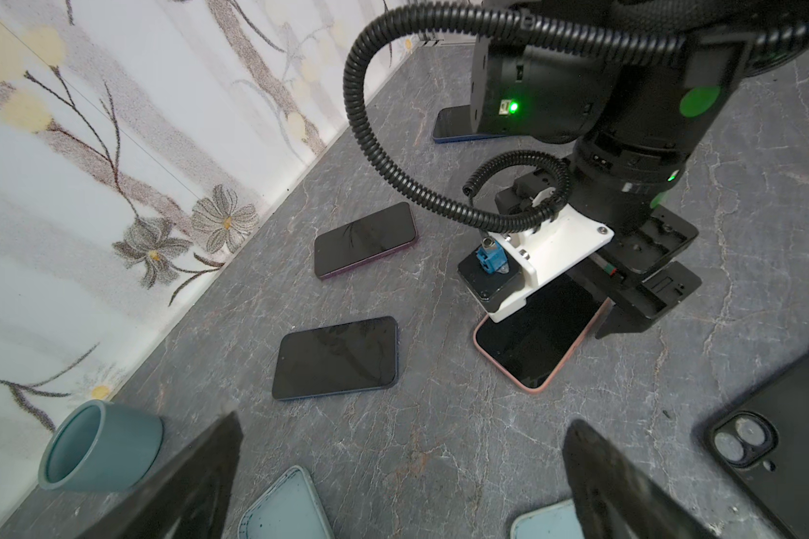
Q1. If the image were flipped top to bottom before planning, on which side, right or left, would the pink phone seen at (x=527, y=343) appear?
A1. right

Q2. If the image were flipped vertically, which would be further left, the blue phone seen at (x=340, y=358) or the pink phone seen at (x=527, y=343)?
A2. the blue phone

